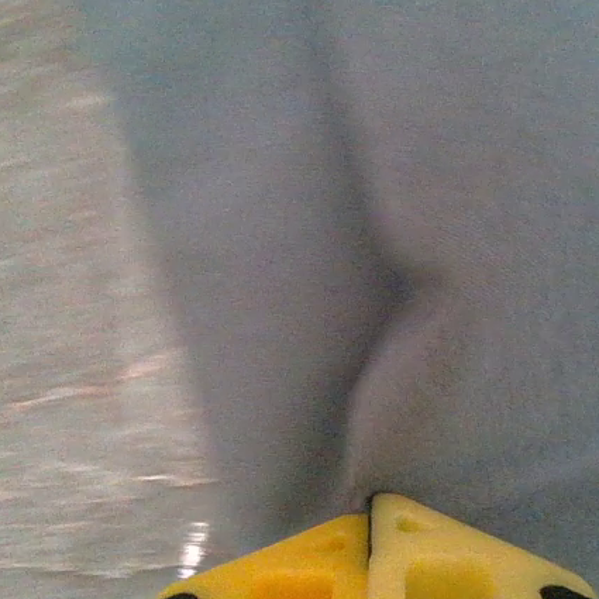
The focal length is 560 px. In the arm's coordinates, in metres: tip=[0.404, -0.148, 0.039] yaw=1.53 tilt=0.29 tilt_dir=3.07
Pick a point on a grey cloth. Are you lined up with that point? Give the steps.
Grey cloth: at (486, 236)
Spot straight below the gripper: (369, 469)
Offset right in the image ≈ 0.024 m
Offset up in the image ≈ 0.048 m
Image right, in the arm's axes = (cos(yaw), sin(yaw)) = (cos(1.53), sin(1.53)) = (0.041, 0.999)
Image up, in the arm's axes = (-sin(yaw), cos(yaw)) = (-0.999, 0.041)
Move = offset right · image right + offset up · image up = 0.024 · (0.041, 0.999) + 0.048 · (-0.999, 0.041) = (-0.047, 0.026) m
New position = tip + move = (0.404, -0.148) + (-0.047, 0.026) = (0.357, -0.122) m
Length of the move = √((-0.047)² + 0.026²) = 0.054 m
Lined up (within 0.02 m)? 0.054 ≥ 0.02, so no
